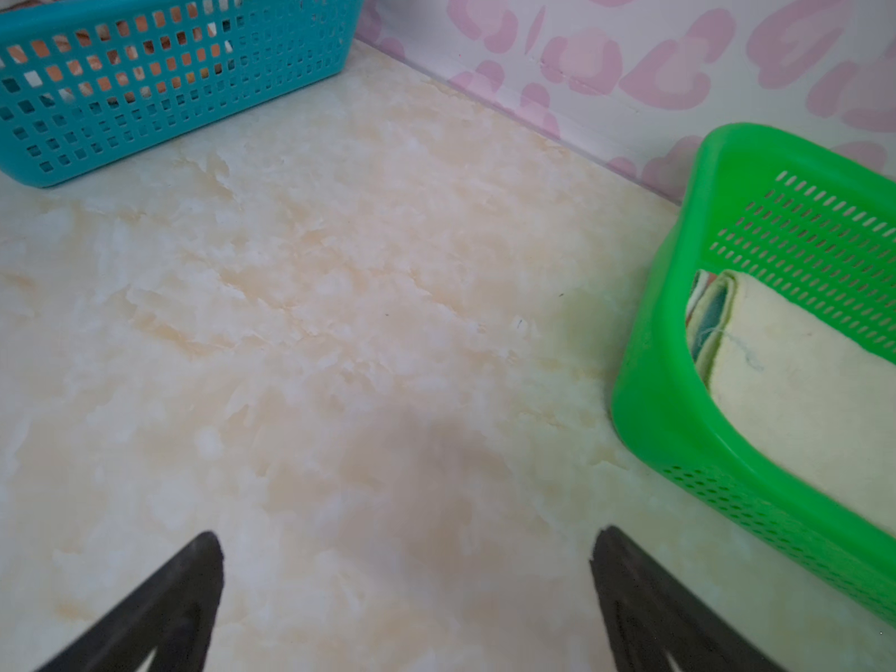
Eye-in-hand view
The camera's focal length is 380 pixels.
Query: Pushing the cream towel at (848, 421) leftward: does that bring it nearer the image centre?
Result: yes
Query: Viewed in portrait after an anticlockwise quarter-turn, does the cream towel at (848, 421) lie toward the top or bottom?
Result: top
